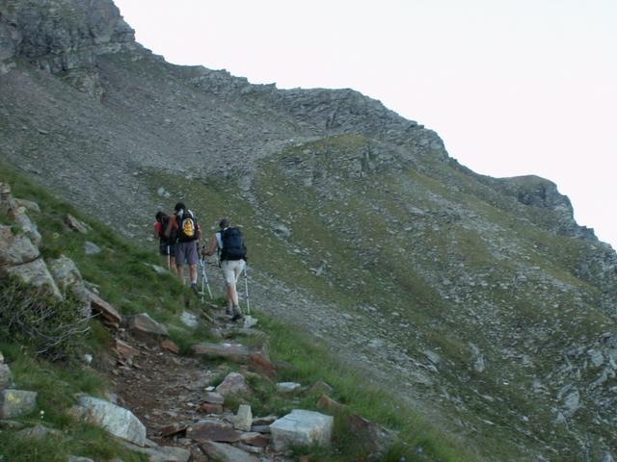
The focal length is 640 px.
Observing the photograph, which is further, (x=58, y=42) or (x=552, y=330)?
(x=58, y=42)

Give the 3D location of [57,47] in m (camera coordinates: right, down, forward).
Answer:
(-18.67, -13.65, 47.69)

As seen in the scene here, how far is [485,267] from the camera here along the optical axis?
32.8 m

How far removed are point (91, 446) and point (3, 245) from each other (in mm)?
3846

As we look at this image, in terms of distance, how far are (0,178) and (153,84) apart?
127 feet

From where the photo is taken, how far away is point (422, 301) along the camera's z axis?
99.8ft

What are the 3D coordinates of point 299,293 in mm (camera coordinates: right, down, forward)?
(-388, 2635, 27188)

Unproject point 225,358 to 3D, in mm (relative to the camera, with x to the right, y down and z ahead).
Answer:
(-1451, 2223, 11164)

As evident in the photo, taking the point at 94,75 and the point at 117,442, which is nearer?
the point at 117,442

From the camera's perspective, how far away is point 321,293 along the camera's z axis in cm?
2814

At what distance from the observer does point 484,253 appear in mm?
34125

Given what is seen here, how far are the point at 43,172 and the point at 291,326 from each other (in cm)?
1853

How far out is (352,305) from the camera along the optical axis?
28.1 m

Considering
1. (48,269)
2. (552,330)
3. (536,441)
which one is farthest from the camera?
(552,330)

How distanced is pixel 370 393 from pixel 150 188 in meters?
25.3

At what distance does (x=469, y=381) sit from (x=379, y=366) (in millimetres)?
4585

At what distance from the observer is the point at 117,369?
9766mm

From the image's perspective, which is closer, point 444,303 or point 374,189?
point 444,303

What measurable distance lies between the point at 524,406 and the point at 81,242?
16727mm

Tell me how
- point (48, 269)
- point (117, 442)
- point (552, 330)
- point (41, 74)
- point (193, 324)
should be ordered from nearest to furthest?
point (117, 442)
point (48, 269)
point (193, 324)
point (552, 330)
point (41, 74)

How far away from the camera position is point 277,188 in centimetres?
3931

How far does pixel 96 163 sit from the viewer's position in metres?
34.6

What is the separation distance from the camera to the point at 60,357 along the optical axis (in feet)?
28.1
